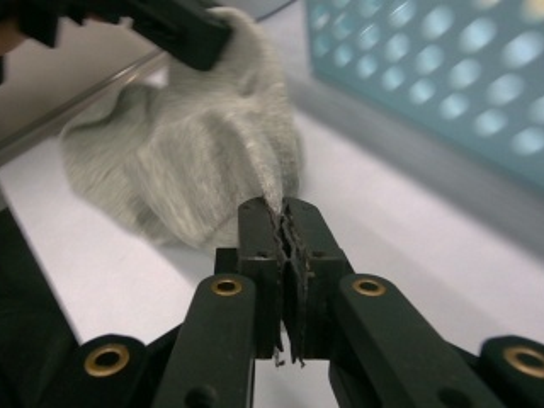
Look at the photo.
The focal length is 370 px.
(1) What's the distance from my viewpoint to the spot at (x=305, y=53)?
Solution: 22.9 centimetres
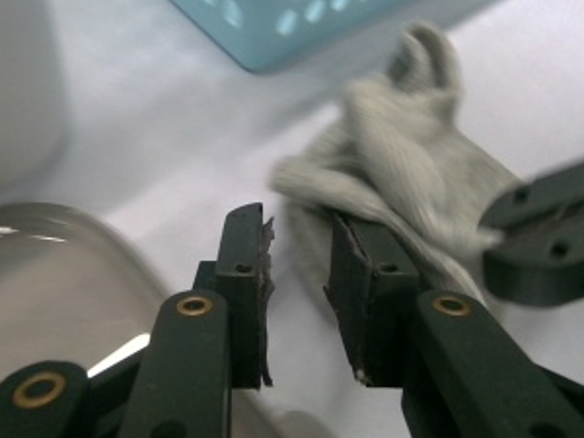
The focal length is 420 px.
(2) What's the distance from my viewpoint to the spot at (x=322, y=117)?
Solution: 16.8 centimetres
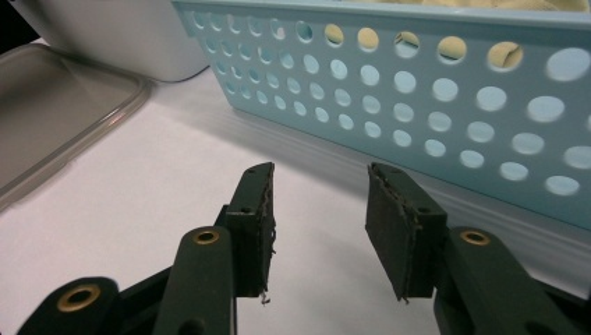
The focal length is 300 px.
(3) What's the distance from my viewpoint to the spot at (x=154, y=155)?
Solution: 20.8 centimetres
